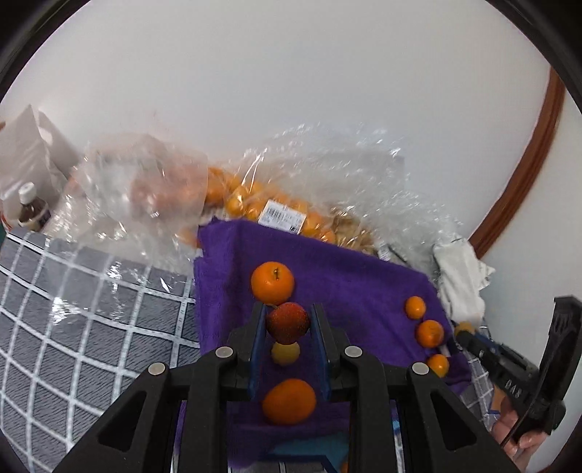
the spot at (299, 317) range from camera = 11 cm.
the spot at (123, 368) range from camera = 12 cm.
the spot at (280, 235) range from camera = 26 cm.
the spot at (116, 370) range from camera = 11 cm.
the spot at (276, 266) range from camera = 21 cm.
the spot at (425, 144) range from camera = 35 cm.
